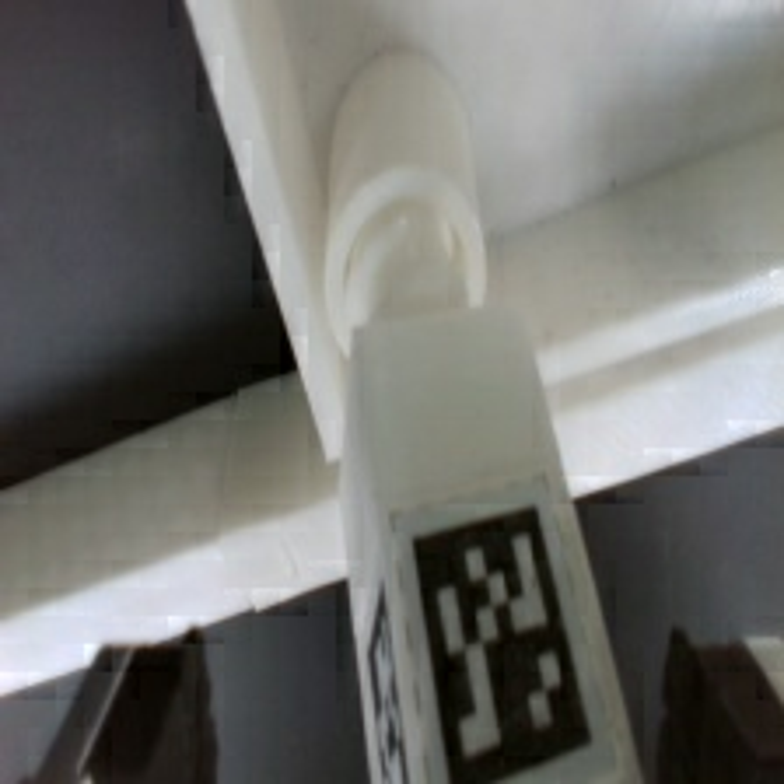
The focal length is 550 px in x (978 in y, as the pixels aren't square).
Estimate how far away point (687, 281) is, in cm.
12.3
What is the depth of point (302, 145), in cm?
12.2
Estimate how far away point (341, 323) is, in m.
0.12
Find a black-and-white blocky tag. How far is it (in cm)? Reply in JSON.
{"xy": [509, 691], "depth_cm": 7.6}
